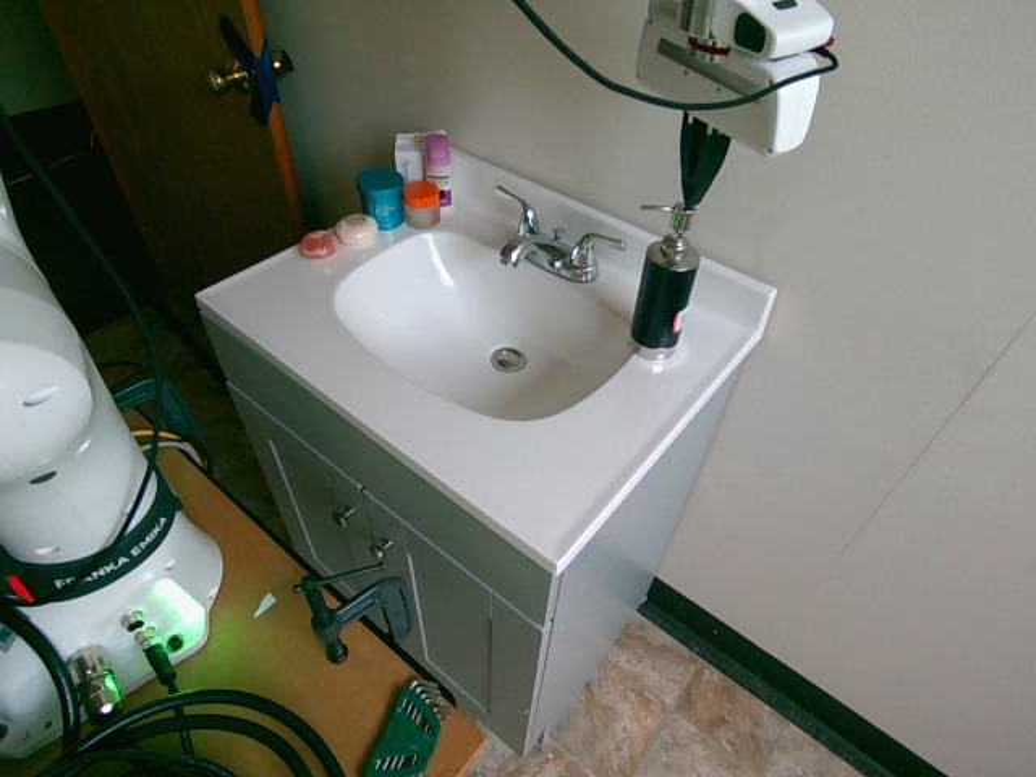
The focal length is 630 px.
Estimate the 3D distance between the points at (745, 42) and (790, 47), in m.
0.04
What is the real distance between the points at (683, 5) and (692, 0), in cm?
1.5
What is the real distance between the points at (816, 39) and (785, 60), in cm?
2.6
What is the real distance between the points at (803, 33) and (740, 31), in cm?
4.7
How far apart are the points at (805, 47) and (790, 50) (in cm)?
1.4
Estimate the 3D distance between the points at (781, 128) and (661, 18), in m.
0.17
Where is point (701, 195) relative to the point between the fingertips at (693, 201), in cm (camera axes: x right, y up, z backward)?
0.5, 0.3, 1.4
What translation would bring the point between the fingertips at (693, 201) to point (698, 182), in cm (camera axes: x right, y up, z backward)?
-0.4, 1.0, 3.4
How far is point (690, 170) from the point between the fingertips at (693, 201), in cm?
3.9
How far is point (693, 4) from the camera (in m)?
0.52
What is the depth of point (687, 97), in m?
0.60
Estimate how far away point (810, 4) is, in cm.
49.6
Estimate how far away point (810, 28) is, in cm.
48.2
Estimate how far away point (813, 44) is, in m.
0.49
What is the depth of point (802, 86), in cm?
50.4
